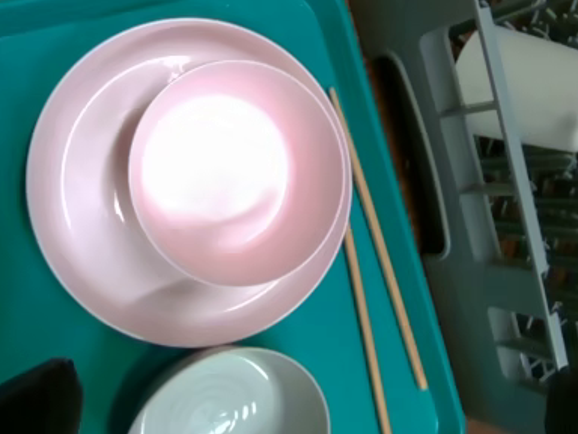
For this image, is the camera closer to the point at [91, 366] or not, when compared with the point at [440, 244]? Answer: yes
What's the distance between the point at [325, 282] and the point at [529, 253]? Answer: Looks like 0.133 m.
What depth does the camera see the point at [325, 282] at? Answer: I'd say 0.341 m.
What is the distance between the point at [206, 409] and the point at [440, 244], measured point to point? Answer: Estimated: 0.198 m.
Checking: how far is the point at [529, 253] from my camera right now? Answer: 0.287 m, roughly.
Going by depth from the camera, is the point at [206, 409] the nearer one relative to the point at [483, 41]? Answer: no
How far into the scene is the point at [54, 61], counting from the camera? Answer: 0.266 m, roughly.
